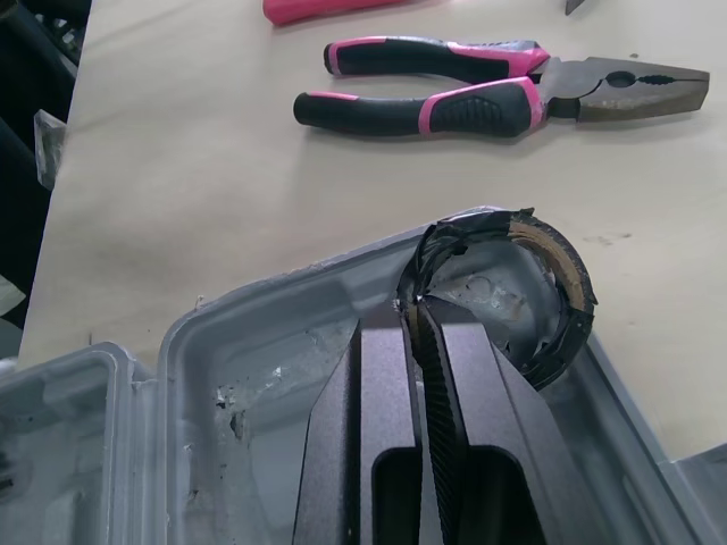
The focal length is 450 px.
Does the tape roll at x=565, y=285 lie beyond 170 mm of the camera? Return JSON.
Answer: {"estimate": false}
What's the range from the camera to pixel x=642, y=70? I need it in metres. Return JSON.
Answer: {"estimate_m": 0.165}
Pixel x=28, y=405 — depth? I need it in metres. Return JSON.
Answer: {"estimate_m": 0.140}
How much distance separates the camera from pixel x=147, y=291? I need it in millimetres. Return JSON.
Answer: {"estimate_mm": 175}
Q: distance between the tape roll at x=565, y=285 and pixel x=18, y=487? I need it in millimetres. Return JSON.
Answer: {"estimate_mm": 172}
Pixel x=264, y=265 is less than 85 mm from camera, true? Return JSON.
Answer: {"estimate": false}
